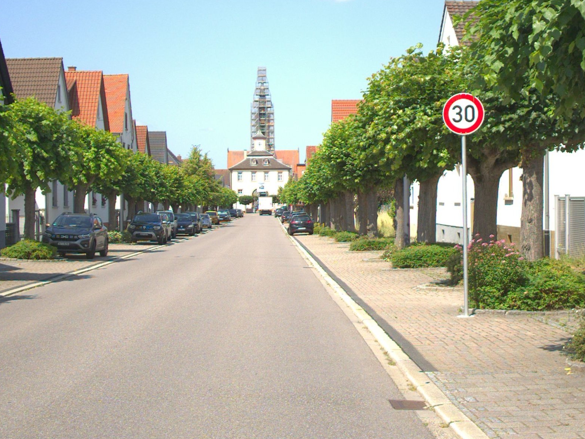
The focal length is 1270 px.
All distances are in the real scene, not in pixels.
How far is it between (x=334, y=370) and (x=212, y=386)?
203 centimetres

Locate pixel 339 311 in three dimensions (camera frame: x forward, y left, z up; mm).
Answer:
(21608, -792, -1555)

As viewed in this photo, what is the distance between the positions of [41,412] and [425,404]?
3.30 m

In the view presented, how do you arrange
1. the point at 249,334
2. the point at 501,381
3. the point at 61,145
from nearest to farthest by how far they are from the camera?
the point at 501,381 < the point at 249,334 < the point at 61,145

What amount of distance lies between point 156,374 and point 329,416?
3.10 meters

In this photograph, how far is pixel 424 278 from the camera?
30118 mm

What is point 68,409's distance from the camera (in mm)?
10300

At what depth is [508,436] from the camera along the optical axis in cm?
919

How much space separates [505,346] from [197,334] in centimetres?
416

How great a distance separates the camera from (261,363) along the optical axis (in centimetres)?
1376

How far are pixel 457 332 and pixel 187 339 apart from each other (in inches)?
145

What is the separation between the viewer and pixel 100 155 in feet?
167

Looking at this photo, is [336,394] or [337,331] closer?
[336,394]

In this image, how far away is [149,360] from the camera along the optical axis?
13751 millimetres

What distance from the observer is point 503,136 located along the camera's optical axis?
18.6 meters

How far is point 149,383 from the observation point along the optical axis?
11973 millimetres

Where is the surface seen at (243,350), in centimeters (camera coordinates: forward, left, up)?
(1492, 57, -152)

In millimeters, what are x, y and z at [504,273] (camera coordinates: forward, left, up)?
(18536, -3085, -782)

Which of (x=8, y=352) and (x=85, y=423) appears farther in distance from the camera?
(x=8, y=352)

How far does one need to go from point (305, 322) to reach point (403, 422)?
9149 millimetres

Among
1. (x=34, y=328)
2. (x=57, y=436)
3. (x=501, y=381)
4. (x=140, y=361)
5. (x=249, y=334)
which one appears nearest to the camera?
(x=57, y=436)

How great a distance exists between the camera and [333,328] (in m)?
18.4
